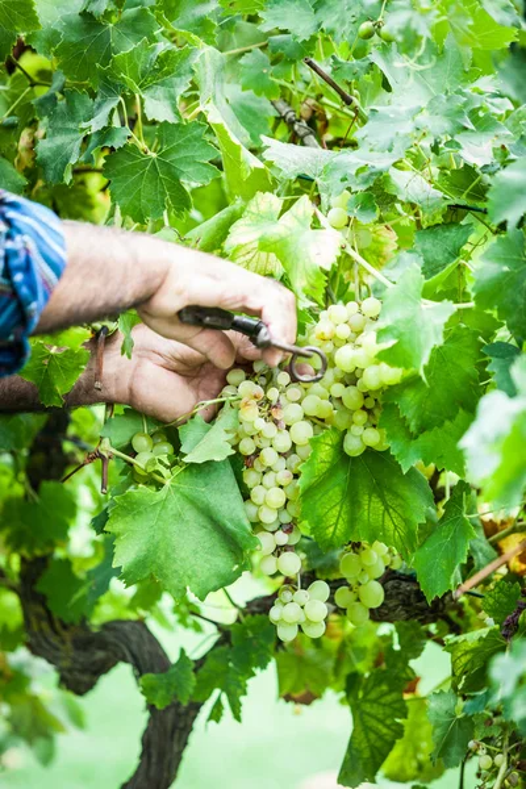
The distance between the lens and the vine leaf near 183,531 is 117.1 cm.
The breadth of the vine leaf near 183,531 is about 10.7 cm.
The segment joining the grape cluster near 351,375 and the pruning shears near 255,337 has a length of 8.4 cm.
